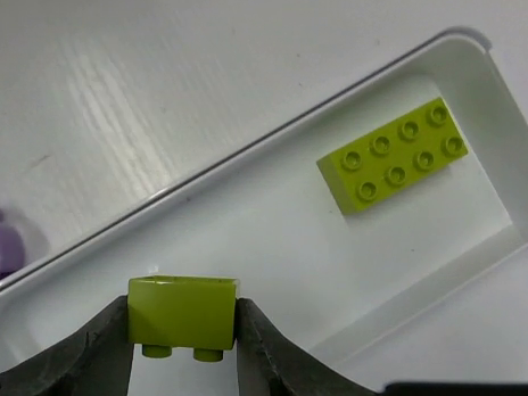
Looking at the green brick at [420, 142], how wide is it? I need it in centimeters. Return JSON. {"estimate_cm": 3.1}
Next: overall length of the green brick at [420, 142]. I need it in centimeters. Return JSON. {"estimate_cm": 6.7}
